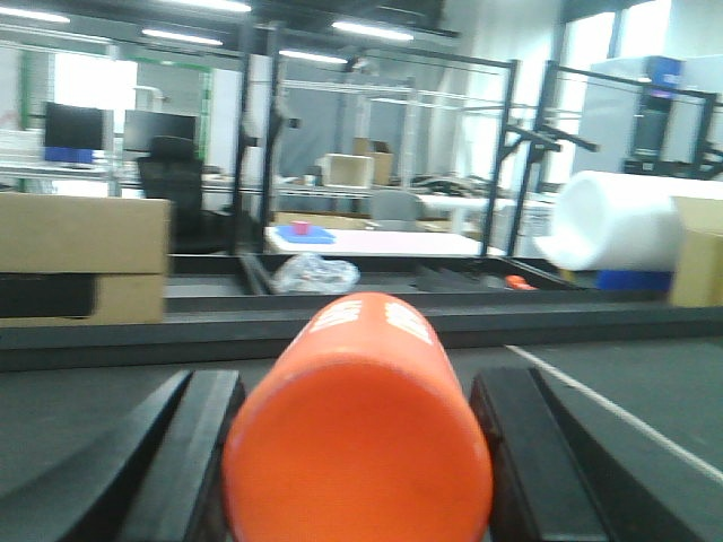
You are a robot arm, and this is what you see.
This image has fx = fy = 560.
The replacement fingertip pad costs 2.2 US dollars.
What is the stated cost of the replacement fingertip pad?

The replacement fingertip pad costs 2.2 US dollars.

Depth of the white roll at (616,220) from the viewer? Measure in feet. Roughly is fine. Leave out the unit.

5

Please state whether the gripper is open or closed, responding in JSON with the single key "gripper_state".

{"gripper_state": "closed"}

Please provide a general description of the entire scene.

The photo shows an indoor workspace with a dark surface in the foreground, where an object is positioned between two dark gripper fingers. Behind it are cardboard boxes, dark metal framing, desks with monitors and an office chair. Bright strip lights hang from the ceiling, and large windows let in daylight.

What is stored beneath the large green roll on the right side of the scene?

The large roll on the right is white rather than green.

